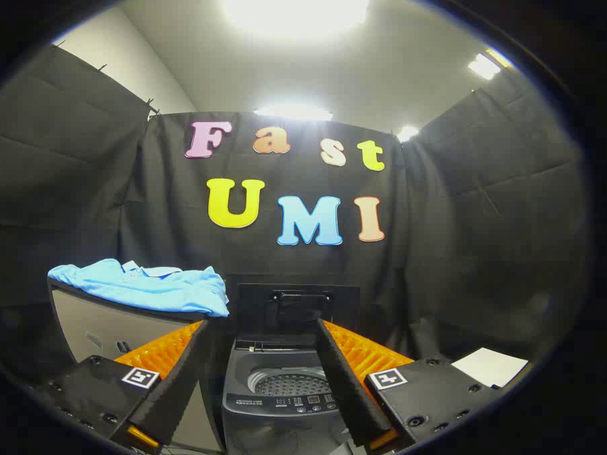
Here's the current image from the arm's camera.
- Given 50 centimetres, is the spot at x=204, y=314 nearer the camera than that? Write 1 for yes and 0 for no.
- 1
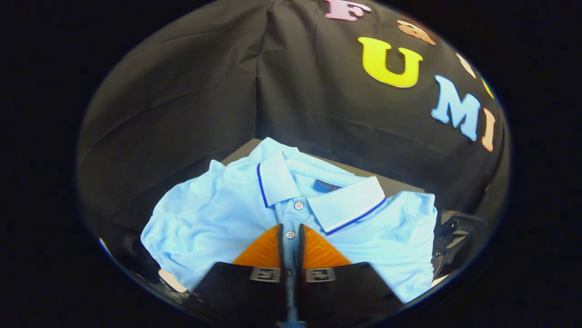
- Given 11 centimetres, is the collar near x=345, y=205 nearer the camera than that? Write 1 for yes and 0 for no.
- 0
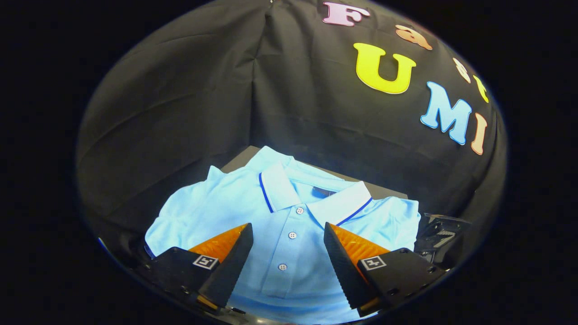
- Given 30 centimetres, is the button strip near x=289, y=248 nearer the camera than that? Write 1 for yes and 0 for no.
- 1
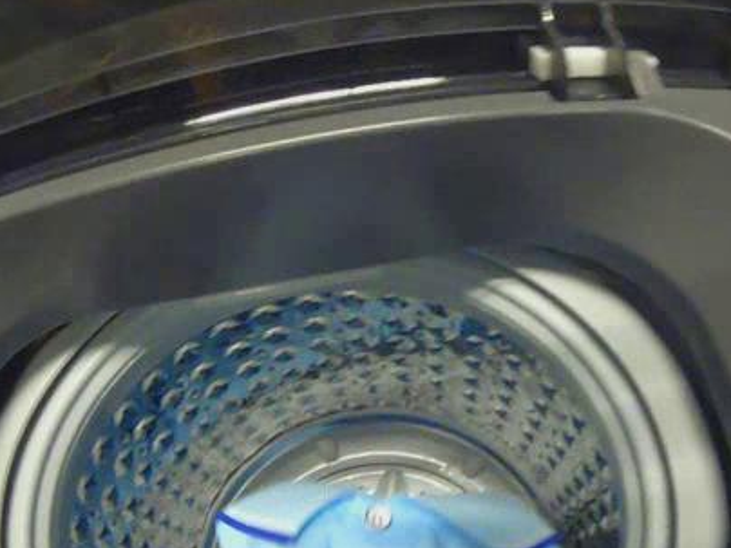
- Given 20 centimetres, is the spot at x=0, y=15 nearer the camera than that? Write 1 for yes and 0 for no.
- 1
